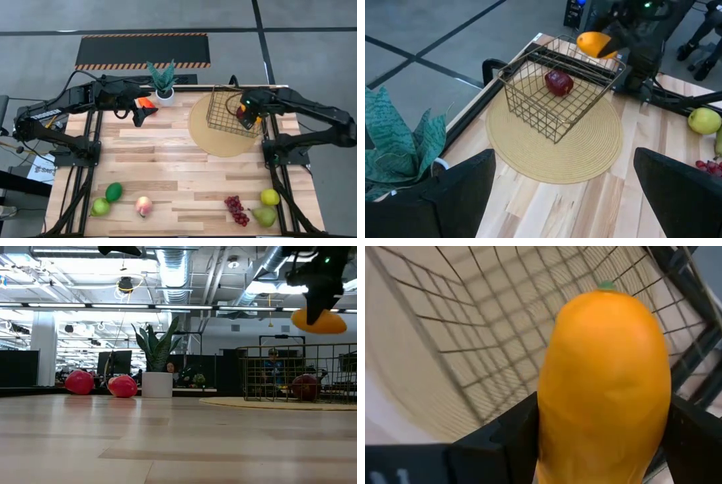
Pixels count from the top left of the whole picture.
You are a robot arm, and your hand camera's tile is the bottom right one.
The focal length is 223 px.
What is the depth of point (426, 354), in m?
0.263
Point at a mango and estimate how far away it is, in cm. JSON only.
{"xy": [605, 386], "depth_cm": 7.5}
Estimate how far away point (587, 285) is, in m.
0.304
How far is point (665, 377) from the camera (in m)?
0.084
